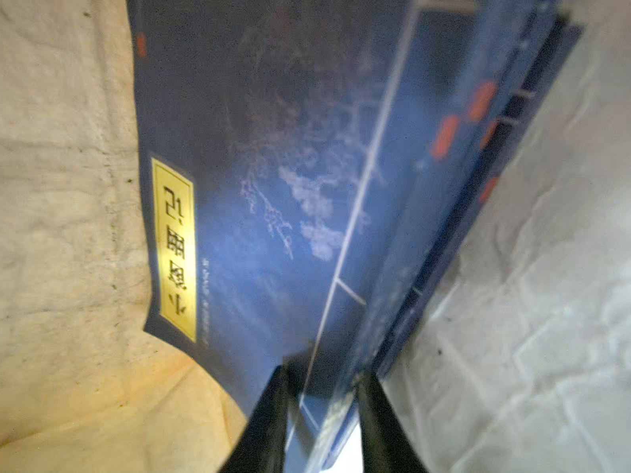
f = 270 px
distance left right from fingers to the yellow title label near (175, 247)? left by 7.1 cm
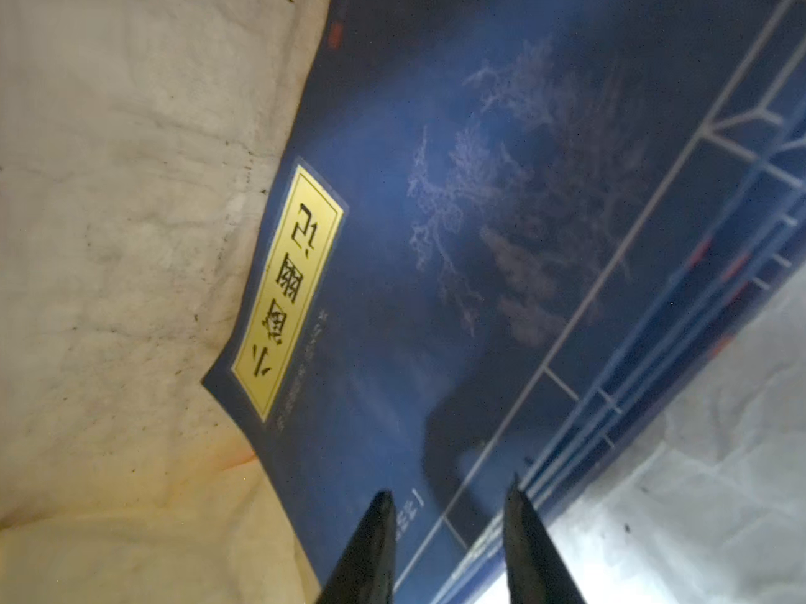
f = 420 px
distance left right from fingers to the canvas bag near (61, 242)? left by 12.3 cm
